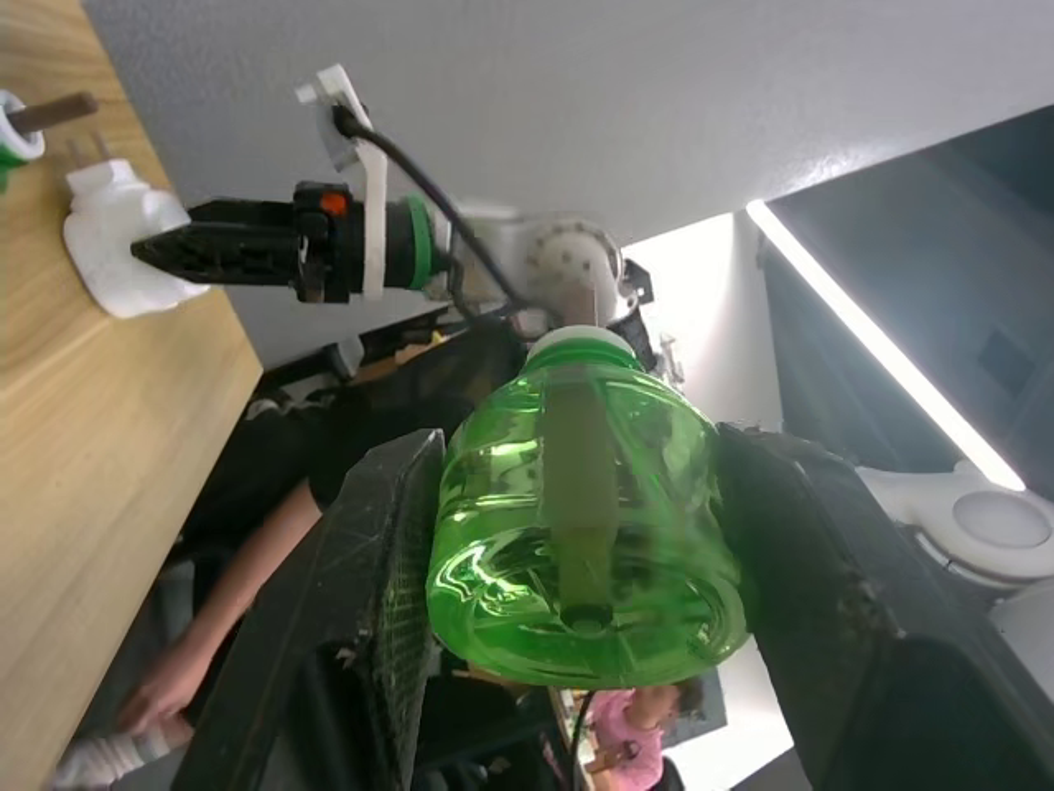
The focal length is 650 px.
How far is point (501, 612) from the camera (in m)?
0.086
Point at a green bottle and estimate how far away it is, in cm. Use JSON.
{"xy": [583, 572], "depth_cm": 7.8}
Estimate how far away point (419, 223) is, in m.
0.358
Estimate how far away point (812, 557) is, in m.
0.068
